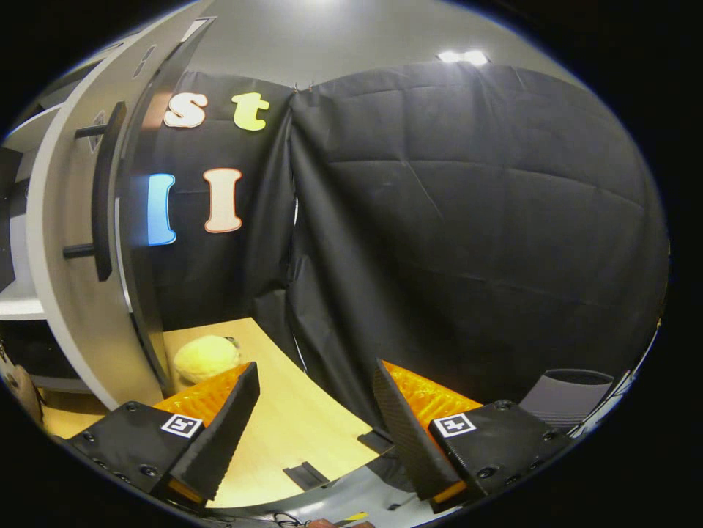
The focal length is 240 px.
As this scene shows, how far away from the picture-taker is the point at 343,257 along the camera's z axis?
2.856ft

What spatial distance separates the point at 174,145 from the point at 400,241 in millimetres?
926

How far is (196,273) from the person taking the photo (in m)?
0.77

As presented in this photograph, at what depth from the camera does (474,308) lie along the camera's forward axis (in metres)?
0.64

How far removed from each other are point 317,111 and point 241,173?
50.1cm

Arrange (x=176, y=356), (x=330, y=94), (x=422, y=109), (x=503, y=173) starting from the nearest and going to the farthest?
(x=176, y=356) → (x=503, y=173) → (x=422, y=109) → (x=330, y=94)

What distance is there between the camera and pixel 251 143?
2.834 ft

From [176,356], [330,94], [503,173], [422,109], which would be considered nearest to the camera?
[176,356]

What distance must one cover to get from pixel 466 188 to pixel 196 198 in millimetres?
935

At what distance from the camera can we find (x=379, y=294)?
0.82 metres

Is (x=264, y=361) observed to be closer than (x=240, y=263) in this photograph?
Yes

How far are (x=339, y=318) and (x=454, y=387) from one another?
0.56 meters

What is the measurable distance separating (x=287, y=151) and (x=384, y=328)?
3.290 feet

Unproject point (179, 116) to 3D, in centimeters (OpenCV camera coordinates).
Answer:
(-64.2, -68.4, 55.1)

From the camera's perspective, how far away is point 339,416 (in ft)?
1.46

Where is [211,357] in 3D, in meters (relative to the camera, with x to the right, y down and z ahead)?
(-0.326, 0.255, 0.443)

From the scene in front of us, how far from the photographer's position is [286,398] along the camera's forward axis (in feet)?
1.57

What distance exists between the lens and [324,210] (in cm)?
90.3

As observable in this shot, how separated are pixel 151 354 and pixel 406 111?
1.03 m

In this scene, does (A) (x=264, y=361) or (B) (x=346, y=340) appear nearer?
(A) (x=264, y=361)

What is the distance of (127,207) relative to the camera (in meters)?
0.20

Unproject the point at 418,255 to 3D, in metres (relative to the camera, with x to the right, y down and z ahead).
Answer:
(0.212, -0.030, 0.716)
